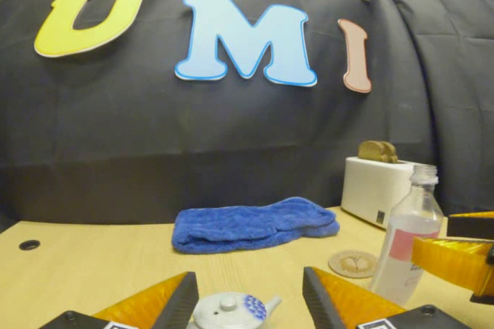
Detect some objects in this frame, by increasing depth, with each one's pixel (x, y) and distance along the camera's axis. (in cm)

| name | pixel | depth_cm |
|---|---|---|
| round wooden coaster | [349, 263] | 33.4 |
| blue towel | [204, 230] | 41.3 |
| white toaster | [371, 188] | 50.4 |

